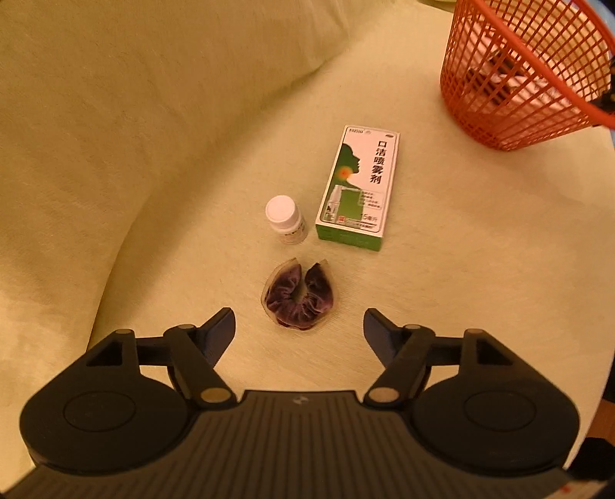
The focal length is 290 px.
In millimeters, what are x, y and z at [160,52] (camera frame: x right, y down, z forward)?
(-99, -136, 151)

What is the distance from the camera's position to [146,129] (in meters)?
0.185

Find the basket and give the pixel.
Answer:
(518, 73)

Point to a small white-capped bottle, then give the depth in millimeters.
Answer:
[286, 218], 204 millimeters

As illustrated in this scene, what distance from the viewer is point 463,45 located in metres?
0.183

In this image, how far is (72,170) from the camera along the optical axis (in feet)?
0.460

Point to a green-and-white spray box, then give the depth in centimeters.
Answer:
[357, 188], 21.9 centimeters

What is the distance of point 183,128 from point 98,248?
0.127 meters

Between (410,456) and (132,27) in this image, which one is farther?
(132,27)

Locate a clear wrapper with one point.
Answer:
[300,297]

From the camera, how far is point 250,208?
0.871 ft

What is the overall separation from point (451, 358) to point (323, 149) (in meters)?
0.243

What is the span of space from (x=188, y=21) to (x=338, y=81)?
227mm

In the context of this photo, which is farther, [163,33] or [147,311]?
[147,311]

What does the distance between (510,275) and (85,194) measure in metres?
0.339

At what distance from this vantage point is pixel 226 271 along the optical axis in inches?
9.62

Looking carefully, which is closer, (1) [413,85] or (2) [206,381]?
(2) [206,381]

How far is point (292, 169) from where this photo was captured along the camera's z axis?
0.907 ft

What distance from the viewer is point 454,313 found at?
0.625 ft

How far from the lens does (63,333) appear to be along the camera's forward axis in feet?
0.592

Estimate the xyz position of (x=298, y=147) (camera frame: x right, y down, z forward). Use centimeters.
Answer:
(-0.1, -10.0, 28.8)
